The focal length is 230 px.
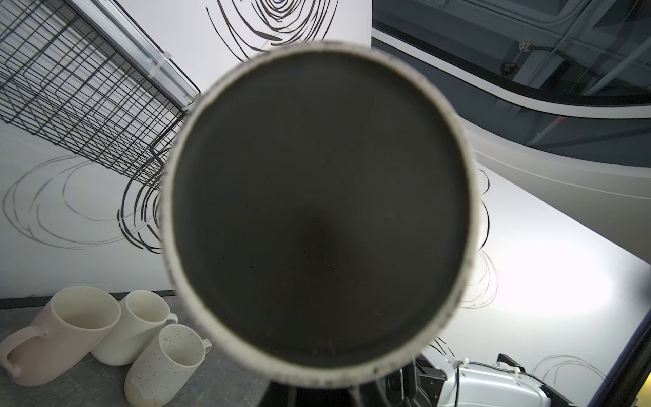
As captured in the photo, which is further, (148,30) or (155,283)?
(155,283)

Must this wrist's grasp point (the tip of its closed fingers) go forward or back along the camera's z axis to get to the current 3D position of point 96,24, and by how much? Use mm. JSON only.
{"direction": "forward", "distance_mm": 166}

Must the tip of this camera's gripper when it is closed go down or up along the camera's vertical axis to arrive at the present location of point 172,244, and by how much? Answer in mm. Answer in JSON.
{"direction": "up", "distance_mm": 42}

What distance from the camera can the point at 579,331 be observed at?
0.62m

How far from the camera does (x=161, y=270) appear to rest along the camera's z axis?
1.998ft

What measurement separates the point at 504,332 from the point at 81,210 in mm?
1029

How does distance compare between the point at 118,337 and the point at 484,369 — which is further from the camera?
the point at 118,337

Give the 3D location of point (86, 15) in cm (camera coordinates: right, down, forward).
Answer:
(-26.2, -19.8, 25.1)

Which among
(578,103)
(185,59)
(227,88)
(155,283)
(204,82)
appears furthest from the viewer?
(578,103)

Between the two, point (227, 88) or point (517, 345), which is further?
point (517, 345)

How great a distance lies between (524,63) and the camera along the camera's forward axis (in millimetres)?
1831

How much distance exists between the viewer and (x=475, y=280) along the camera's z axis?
699 mm

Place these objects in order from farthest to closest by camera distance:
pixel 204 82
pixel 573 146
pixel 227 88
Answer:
pixel 573 146
pixel 204 82
pixel 227 88

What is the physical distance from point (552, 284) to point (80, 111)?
111.1 centimetres

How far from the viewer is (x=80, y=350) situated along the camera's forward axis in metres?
0.31

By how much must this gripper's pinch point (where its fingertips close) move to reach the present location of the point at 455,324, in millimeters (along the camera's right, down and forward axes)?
(397, 276, 585)

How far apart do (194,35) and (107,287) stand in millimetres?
528

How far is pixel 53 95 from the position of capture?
0.29 metres

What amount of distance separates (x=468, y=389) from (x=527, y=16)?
2387mm

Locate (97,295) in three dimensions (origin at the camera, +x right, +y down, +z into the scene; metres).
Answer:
(-0.354, 0.129, 0.354)

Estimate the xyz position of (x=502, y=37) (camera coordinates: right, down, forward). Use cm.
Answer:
(146.8, -129.5, 185.8)

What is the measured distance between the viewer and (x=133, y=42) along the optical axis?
29.2cm

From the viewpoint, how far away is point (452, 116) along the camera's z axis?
0.06 m

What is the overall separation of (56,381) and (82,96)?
1.231 feet

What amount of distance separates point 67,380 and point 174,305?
0.941 ft

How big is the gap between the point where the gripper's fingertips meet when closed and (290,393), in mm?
35

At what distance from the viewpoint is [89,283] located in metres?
0.47
